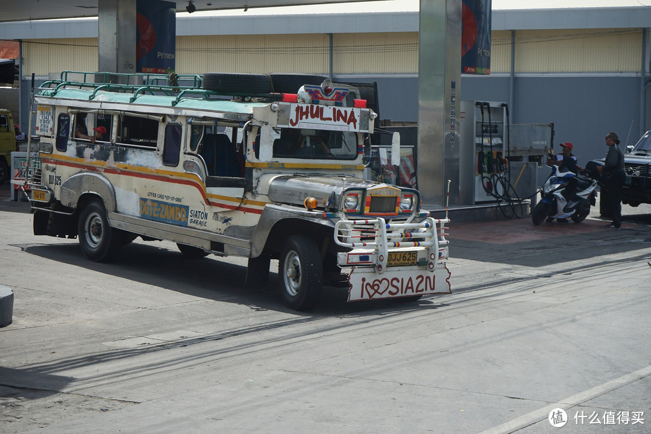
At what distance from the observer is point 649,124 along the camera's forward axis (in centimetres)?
3084

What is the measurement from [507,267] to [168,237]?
543 cm

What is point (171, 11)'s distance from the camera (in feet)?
72.7

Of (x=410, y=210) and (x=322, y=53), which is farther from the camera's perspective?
(x=322, y=53)

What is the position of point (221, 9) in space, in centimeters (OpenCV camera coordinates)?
(-336, -670, 2584)

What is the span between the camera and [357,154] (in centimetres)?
1102

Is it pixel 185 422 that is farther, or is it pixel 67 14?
pixel 67 14

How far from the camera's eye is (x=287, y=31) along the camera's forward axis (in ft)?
118

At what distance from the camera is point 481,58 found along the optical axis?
2019 centimetres

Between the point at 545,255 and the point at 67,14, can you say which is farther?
the point at 67,14

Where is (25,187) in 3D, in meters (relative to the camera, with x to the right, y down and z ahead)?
(-5.18, -0.50, 13.77)

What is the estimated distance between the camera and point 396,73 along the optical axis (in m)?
35.3

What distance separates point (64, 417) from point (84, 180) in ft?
24.0

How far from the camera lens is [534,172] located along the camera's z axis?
20.5m

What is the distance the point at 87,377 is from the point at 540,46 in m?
29.3

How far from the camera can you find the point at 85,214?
1257 centimetres

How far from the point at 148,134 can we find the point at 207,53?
28.2 meters

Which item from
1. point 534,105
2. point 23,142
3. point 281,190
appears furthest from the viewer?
point 534,105

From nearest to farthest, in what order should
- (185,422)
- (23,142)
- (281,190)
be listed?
(185,422), (281,190), (23,142)

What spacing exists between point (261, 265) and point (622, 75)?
82.1ft

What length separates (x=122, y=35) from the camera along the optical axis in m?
20.7

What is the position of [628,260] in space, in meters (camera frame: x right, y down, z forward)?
(5.12, 0.74, 13.52)

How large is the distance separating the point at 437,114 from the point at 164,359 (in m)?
12.4
